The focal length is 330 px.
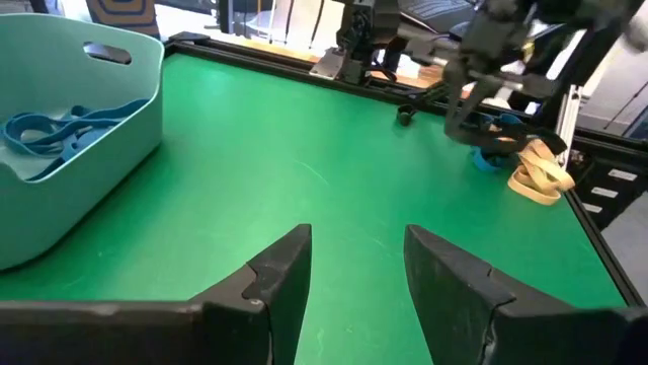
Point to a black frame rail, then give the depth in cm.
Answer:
(305, 66), 65.9 cm

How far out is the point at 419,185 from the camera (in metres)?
0.440

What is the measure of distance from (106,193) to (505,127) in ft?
1.773

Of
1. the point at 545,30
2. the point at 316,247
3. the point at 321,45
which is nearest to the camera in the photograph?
the point at 316,247

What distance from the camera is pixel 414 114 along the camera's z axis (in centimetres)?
58.3

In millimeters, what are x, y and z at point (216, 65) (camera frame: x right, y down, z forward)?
(-210, -229, 621)

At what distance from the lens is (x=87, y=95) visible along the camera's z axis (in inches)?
16.33

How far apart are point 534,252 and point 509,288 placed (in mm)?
378

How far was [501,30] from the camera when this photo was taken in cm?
35.1

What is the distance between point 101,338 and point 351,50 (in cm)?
62.0

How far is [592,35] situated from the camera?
19.27 inches

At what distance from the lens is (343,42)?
0.604 metres

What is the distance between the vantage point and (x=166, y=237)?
313 millimetres

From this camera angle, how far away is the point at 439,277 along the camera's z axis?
78 mm

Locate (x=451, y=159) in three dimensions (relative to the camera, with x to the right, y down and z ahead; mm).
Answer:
(191, -40, 502)

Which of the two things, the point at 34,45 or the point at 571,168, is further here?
the point at 571,168

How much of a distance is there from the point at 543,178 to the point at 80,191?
543mm
